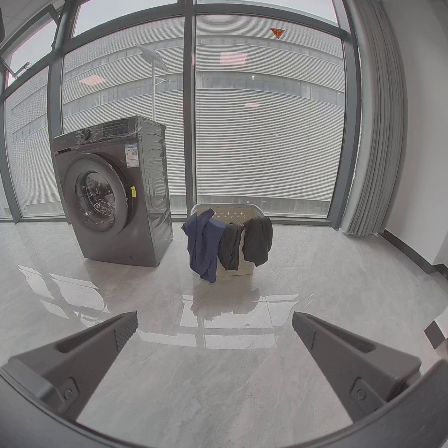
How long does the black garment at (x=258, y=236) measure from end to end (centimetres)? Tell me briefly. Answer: That's around 23.2 cm.
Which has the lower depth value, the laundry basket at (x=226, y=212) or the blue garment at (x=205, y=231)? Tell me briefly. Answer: Pretty sure it's the blue garment.
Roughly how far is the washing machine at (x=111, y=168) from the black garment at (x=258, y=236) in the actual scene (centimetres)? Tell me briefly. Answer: 74.0 cm
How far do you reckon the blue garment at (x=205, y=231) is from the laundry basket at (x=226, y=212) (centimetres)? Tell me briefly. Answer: About 31.0 cm.
